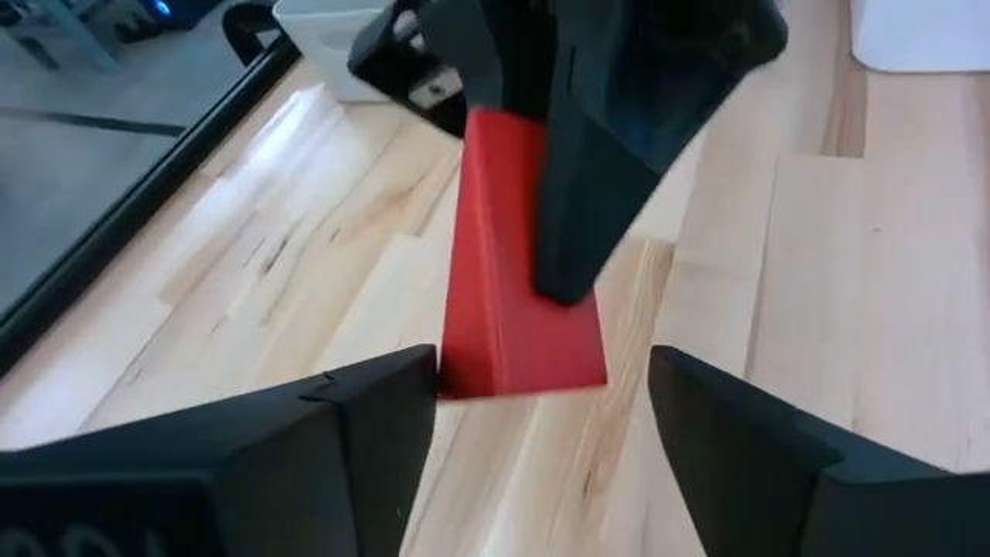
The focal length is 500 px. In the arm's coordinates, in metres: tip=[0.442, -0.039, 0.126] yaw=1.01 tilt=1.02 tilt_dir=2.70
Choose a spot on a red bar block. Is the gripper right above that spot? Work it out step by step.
Red bar block: at (520, 347)
Going straight down, the gripper lands at: (546, 370)
Gap right in the picture ≈ -0.002 m
Gap up in the picture ≈ -0.004 m
Picture right, in the arm's axes = (cos(yaw), sin(yaw)) = (cos(1.01), sin(1.01)) = (0.532, 0.847)
Picture up, in the arm's axes = (-sin(yaw), cos(yaw)) = (-0.847, 0.532)
Move = gap right × picture right + gap up × picture up = -0.002 × (0.532, 0.847) + (-0.004) × (-0.847, 0.532) = (0.002, -0.004) m
Goal = tip + move = (0.442, -0.039) + (0.002, -0.004) = (0.444, -0.043) m
Distance to move = √(0.002² + (-0.004)²) = 0.004 m
Lined up (within 0.02 m)? 0.004 < 0.02, so yes
